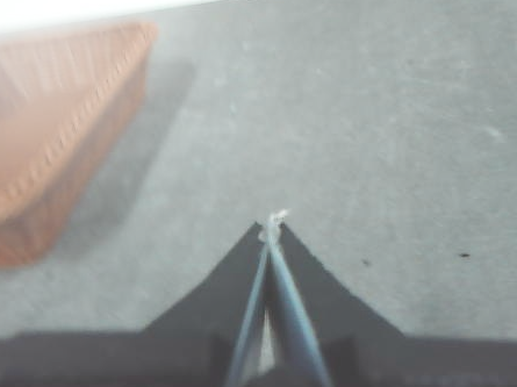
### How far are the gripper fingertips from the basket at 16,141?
0.411 m, roughly.

